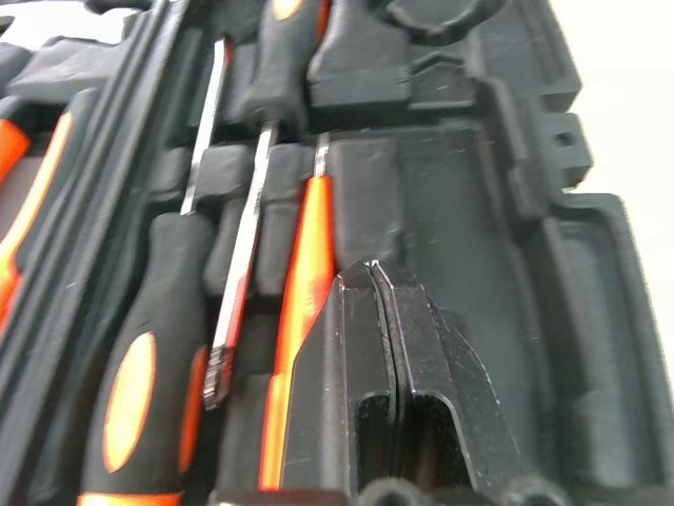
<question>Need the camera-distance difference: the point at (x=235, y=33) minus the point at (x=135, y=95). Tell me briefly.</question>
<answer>1.1 in, approximately.</answer>
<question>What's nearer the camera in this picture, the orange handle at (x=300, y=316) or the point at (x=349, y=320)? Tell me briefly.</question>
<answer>Closer: the point at (x=349, y=320)</answer>
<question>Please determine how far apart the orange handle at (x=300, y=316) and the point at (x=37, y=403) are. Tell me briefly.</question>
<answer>roughly 2.6 in</answer>
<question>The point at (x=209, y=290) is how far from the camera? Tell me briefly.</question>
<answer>Around 4.7 in.</answer>
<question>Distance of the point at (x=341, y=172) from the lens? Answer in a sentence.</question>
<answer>I'd estimate 4.9 in.</answer>
